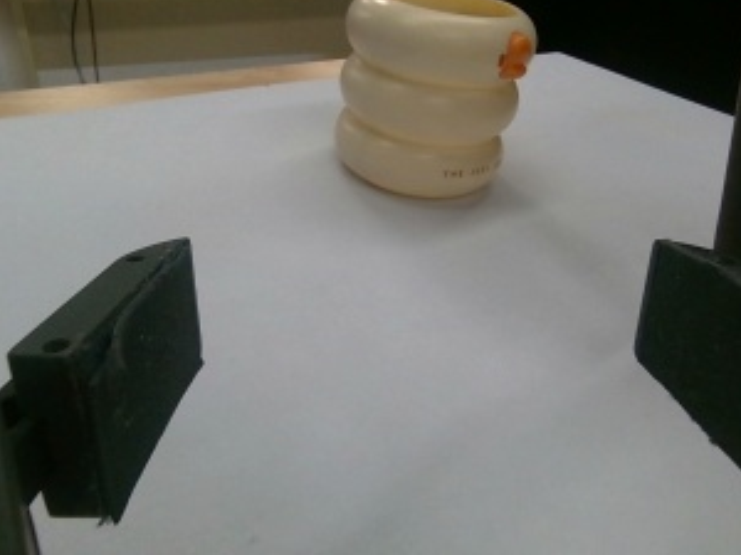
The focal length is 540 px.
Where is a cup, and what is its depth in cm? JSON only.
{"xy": [440, 40], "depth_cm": 25.5}
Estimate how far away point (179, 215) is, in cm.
26.7
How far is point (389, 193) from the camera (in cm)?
31.2
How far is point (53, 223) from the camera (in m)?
0.248
